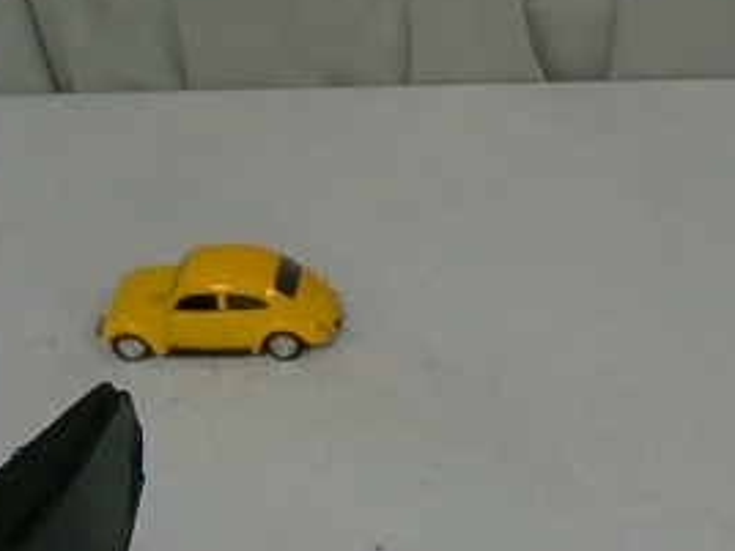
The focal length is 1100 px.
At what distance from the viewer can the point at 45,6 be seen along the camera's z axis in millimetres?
637

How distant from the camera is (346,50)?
656 mm

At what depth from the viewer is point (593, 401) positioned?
1.543 feet

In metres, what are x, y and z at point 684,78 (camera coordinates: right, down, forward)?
(0.197, -0.122, 0.658)

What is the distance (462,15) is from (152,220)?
21.2 centimetres

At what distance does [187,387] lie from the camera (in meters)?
0.486

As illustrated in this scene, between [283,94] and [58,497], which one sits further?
[283,94]

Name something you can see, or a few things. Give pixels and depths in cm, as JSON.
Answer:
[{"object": "yellow beetle toy", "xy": [226, 302], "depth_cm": 47.1}]

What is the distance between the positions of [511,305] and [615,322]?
0.162 ft

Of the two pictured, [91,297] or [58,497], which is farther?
[91,297]

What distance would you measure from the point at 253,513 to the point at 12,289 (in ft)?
0.634

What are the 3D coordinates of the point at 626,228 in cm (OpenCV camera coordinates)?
(13.4, -2.4, 56.0)

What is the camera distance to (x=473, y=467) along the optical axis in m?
0.445

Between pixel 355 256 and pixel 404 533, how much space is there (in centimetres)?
16.9

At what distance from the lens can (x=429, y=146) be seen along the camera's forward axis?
618mm

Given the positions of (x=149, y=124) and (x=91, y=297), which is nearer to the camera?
(x=91, y=297)

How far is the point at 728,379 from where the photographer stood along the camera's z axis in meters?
0.478

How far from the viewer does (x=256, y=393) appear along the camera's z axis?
483 millimetres
